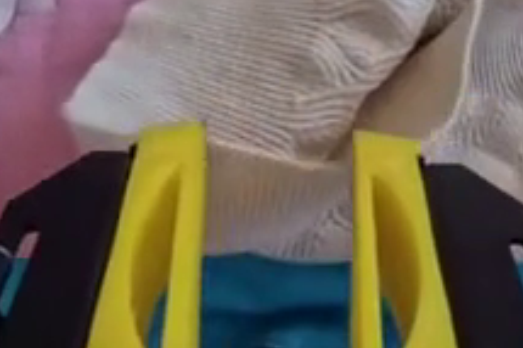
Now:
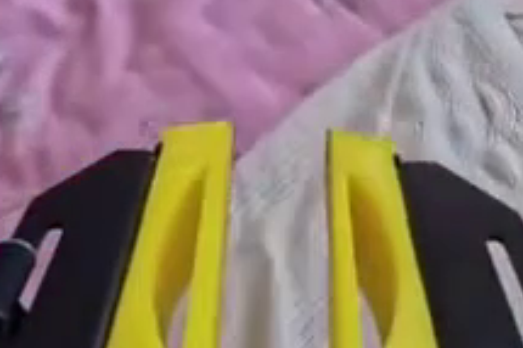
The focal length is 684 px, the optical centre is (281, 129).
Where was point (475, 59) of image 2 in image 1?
out of view
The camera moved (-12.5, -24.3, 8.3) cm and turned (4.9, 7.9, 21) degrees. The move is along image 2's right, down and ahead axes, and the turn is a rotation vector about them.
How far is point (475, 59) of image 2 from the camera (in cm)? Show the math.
Match in image 1: out of view, so can't triangulate
Depth ≈ 36.8 cm
